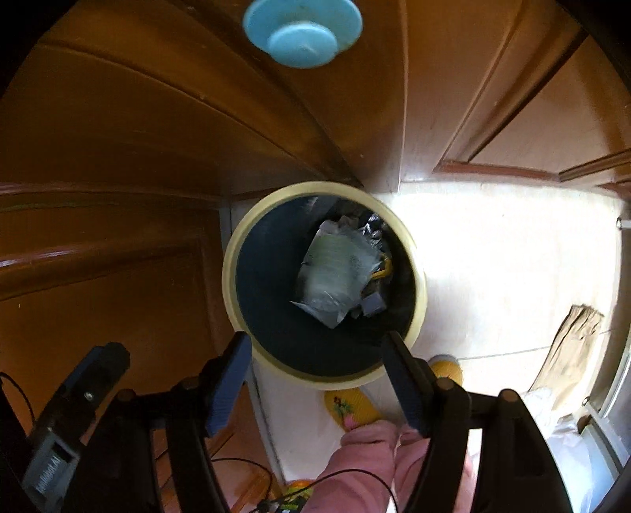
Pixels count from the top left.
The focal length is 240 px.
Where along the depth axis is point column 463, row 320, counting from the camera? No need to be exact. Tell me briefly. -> The camera is 0.44 metres from point column 463, row 320.
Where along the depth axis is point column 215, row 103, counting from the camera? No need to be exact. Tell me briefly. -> The camera is 0.10 metres from point column 215, row 103.
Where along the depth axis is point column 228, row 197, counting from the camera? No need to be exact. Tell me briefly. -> The camera is 0.39 metres from point column 228, row 197.
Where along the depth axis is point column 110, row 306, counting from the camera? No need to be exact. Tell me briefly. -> The camera is 0.25 metres from point column 110, row 306.
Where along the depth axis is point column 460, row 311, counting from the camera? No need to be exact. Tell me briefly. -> The camera is 0.44 metres from point column 460, row 311.
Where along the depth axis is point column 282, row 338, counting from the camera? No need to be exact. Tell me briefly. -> The camera is 0.35 metres from point column 282, row 338.
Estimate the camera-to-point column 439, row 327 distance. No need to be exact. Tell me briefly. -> 0.46 metres from the camera.
